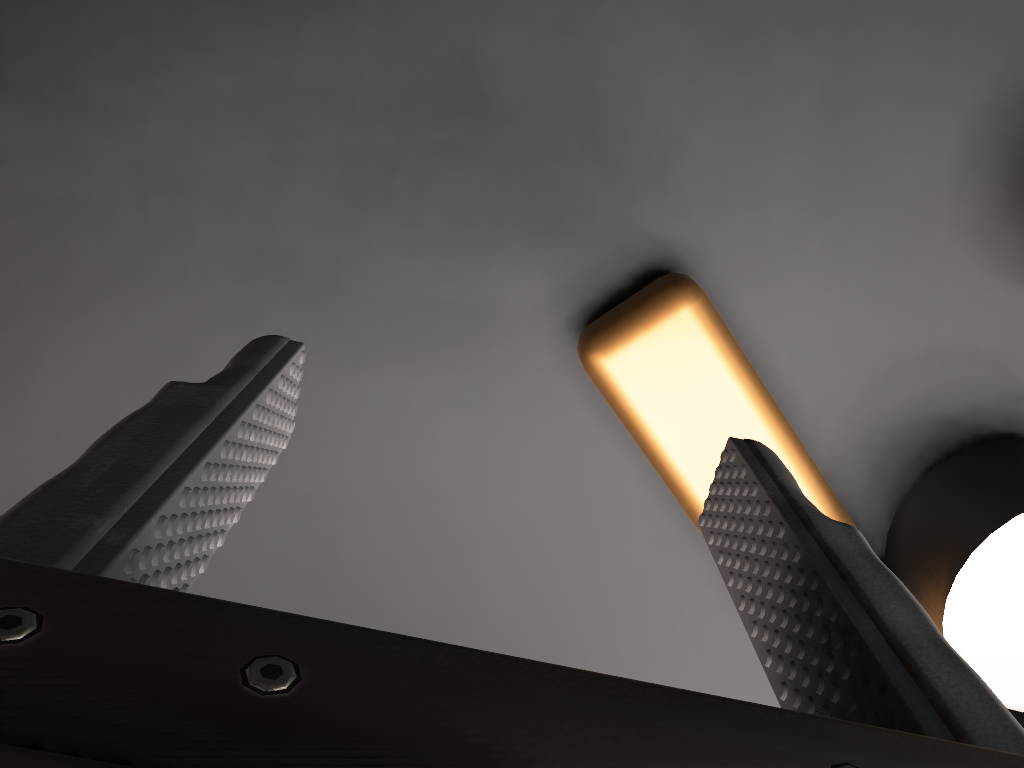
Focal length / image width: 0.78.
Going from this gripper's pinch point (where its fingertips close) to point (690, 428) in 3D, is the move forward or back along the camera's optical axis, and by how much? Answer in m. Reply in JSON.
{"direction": "forward", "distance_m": 0.099}

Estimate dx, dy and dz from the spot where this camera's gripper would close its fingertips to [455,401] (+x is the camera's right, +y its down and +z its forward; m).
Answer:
(-0.021, -0.005, 0.126)

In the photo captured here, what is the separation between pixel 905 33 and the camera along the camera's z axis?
0.885ft

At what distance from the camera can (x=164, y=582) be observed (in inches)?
4.36

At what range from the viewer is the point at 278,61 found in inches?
10.71

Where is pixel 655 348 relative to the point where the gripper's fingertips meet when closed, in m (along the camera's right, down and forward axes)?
(0.050, -0.024, 0.089)

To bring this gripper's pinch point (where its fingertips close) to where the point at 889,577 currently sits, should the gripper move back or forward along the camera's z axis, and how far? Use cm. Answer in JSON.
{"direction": "back", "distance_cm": 5.2}

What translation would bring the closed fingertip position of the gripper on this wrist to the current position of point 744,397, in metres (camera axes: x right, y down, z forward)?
(0.082, -0.008, 0.096)

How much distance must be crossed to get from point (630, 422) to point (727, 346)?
0.04 m

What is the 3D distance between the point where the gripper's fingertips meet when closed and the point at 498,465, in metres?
0.14

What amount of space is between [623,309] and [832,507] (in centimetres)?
10.8

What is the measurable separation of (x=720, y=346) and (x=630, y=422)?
0.135ft

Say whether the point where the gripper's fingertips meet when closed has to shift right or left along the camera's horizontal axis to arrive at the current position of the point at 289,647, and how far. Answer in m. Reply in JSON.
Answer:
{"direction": "left", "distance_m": 0.018}

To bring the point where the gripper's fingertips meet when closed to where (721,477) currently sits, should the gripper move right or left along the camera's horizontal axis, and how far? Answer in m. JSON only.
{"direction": "right", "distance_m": 0.048}

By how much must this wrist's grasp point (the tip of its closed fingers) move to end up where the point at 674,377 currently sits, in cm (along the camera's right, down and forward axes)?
(5.7, -1.4, 9.3)

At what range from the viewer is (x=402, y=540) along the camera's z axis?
1.087ft

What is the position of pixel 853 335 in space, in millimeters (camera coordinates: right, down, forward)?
(129, -18, 303)

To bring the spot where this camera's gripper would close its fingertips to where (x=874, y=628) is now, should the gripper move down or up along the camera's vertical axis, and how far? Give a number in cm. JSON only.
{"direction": "down", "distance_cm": 2.3}

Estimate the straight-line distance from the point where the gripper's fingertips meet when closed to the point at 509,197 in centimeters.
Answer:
12.8

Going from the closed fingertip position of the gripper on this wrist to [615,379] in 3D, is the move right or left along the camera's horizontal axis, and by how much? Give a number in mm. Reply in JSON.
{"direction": "right", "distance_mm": 36}
